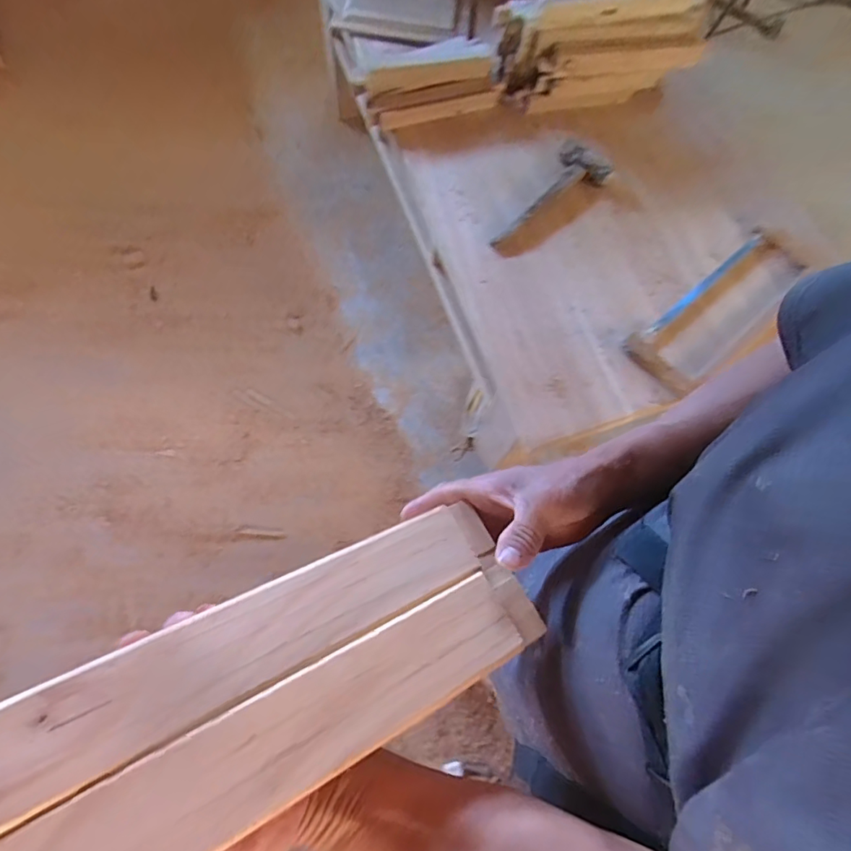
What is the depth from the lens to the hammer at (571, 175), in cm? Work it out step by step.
Edge pixels: (580, 143), (498, 251)
Real size parallel to the image plane ≈ 28.4 cm
Size in the image = √((580 − 498)² + (251 − 143)²) = 136 px
Focal length ≈ 500 px
Distance = focal length × real size / size in the image = 500 × 28.4 / 136 = 104.4 cm
